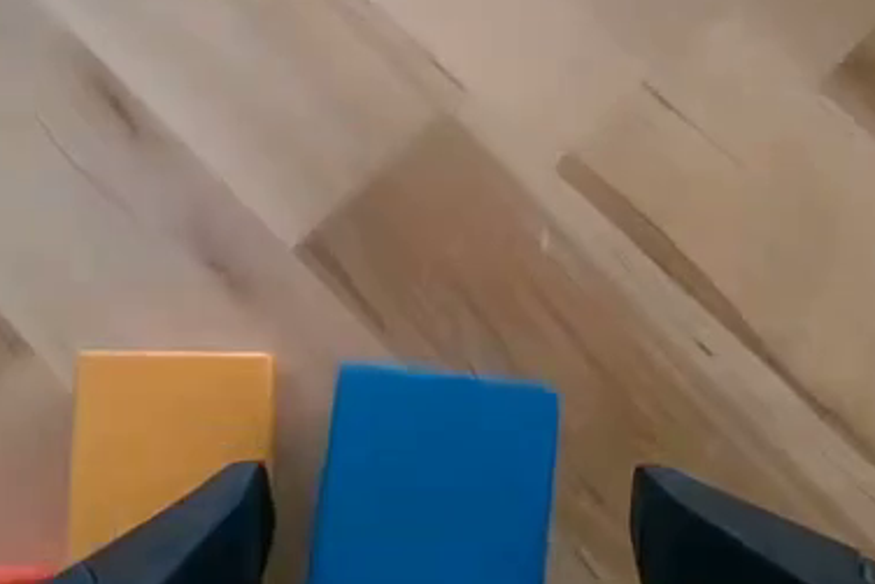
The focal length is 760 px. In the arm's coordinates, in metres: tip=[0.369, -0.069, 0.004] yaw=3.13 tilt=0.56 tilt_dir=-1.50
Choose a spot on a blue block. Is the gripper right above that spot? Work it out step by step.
Blue block: at (420, 564)
Spot straight below the gripper: (457, 494)
Gap right in the picture ≈ -0.005 m
Gap up in the picture ≈ -0.009 m
Picture right, in the arm's axes = (cos(yaw), sin(yaw)) = (cos(3.13), sin(3.13)) = (-1.000, 0.012)
Picture up, in the arm's axes = (-sin(yaw), cos(yaw)) = (-0.012, -1.000)
Move = gap right × picture right + gap up × picture up = -0.005 × (-1.000, 0.012) + (-0.009) × (-0.012, -1.000) = (0.005, 0.009) m
Target = tip + move = (0.369, -0.069) + (0.005, 0.009) = (0.374, -0.060) m
Distance to move = √(0.005² + 0.009²) = 0.010 m
Lined up (within 0.02 m)? 0.010 < 0.02, so yes
